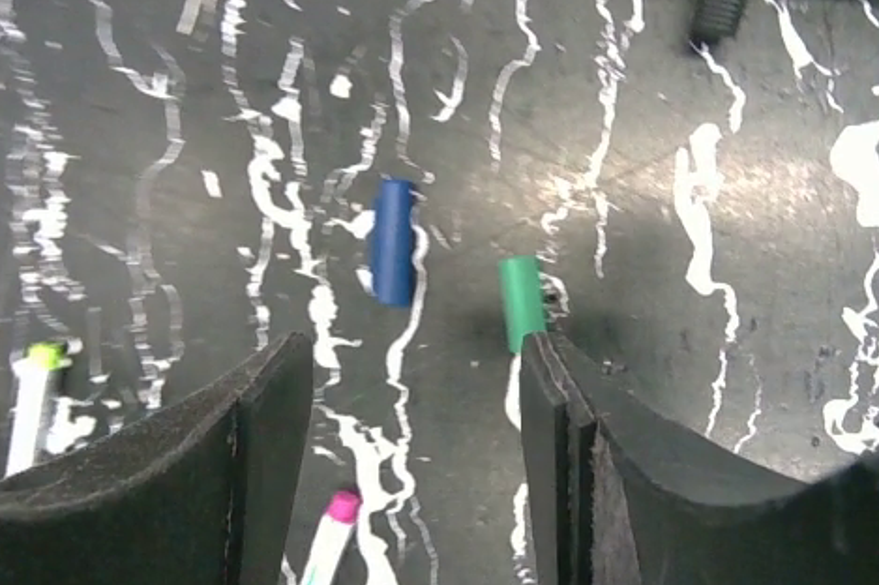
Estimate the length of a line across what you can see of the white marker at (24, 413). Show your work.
Actual size ≈ 5.2 cm
Opposite edges: (6, 469), (48, 343)
Size in pixels = √((48 - 6)² + (469 - 343)²) = 133 px
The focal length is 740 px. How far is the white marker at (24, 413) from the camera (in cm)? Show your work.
Distance = focal length × actual size / size in pixels = 740 × 5.2 / 133 = 28.9 cm
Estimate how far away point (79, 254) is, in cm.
27.9
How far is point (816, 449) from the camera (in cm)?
22.5
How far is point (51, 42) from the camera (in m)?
0.278
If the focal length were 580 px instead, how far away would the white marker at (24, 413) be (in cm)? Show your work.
Distance = focal length × actual size / size in pixels = 580 × 5.2 / 133 = 22.7 cm
